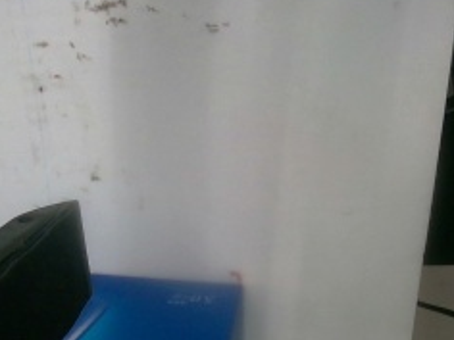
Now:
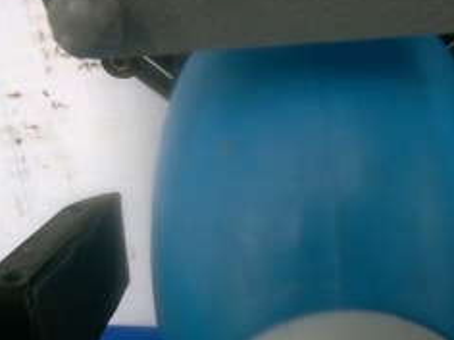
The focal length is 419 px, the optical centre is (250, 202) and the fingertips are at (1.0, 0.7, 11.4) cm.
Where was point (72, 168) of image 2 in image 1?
[90, 118]
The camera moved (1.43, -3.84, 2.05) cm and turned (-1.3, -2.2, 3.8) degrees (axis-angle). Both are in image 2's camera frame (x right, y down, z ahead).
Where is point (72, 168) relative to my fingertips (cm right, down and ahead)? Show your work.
In image 1: (90, 118)
Lens distortion: small
Without the rotation = (90, 118) rotated by (1.3, 2.2, -3.8) degrees = (102, 120)
Shift in y = 120 - 168 = -48 px
Pixels from centre = 120 - 202 = -82 px
Depth = (focal length * move down - pixels from centre * move ahead) / shift = (419 * (-3.84) - (-82) * 2.05) / (-48) = (-1608.96 - (-168.1)) / (-48) = -1440.86 / (-48) = 30.0 cm
Right of the camera = (x - centre x) * depth / focal length = (72 - 250) * 30.0 / 419 = -12.7 cm
Down from the camera = (y - centre y) * depth / focal length = (168 - 202) * 30.0 / 419 = -2.4 cm
Offset = (right, down, depth) - fingertips = (-12.7, -2.4, 30.0) - (1.0, 0.7, 11.4) = (-13.7, -3.1, 18.6) cm
Would closing now pinch that exact spot? no
